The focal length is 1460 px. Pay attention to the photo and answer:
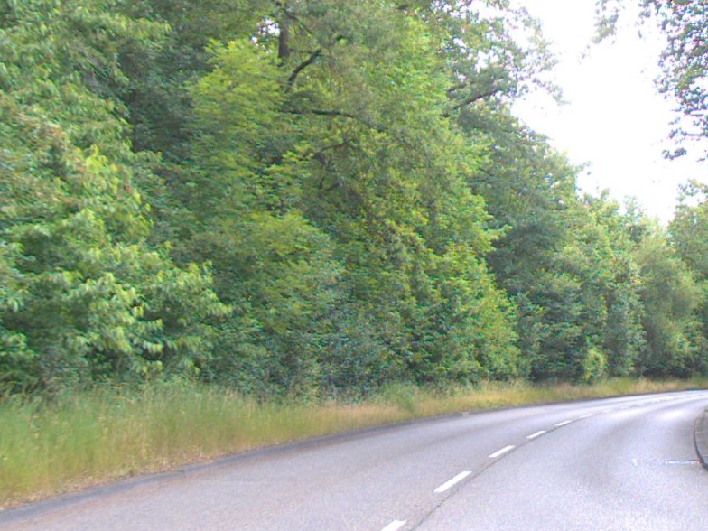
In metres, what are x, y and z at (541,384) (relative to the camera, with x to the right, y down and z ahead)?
(8.36, 5.07, 65.10)

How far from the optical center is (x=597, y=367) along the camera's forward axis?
78039 mm

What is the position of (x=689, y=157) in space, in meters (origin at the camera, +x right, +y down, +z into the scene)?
(6.49, -2.03, 27.98)

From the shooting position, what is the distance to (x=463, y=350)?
4716 centimetres

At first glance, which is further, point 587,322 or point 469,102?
point 587,322

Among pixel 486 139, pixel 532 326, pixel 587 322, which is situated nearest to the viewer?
pixel 486 139

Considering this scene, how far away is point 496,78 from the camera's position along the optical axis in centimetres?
6118

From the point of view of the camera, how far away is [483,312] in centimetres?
5147

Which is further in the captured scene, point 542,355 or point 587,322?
point 587,322

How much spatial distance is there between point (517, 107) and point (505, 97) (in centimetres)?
97

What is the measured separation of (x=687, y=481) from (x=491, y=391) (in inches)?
1247

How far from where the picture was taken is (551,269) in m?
64.6

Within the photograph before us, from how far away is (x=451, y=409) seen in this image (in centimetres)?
3990

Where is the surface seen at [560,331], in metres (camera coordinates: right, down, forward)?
(8.70, 2.65, 61.37)

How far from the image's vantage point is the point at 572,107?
6220 centimetres

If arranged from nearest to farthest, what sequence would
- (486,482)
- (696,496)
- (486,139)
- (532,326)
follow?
(696,496) → (486,482) → (486,139) → (532,326)

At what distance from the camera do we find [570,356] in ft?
232

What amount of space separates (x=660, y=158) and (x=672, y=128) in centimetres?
89

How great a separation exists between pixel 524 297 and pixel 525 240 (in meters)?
2.73

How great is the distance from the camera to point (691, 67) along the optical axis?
2637cm

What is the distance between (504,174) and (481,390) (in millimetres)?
16036

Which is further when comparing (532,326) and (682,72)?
(532,326)

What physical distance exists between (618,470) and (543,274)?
4473 cm
